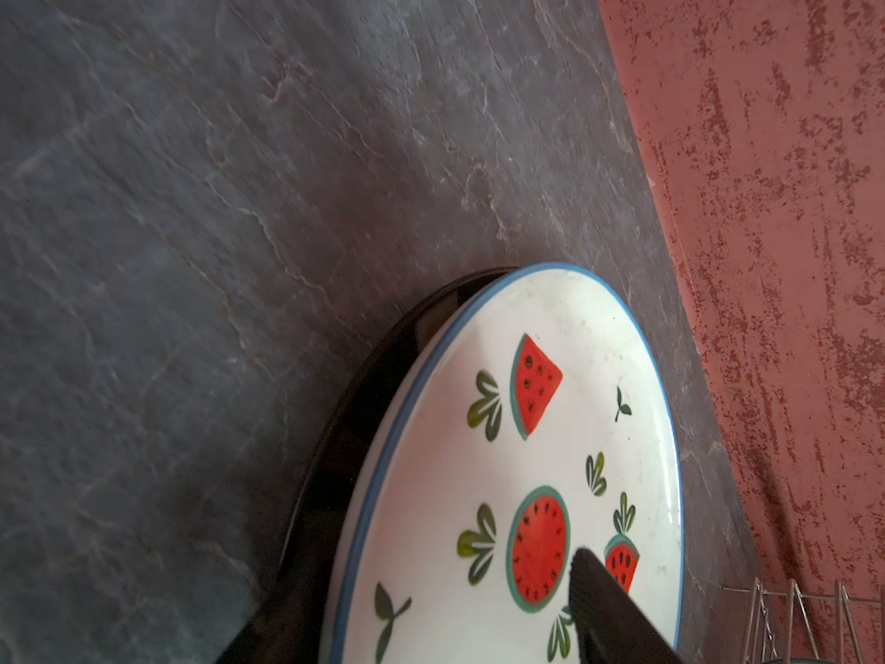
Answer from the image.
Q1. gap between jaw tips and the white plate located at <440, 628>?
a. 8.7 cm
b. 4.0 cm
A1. b. 4.0 cm

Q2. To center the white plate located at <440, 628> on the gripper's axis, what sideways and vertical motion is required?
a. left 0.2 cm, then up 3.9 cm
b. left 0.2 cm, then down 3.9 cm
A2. b. left 0.2 cm, then down 3.9 cm

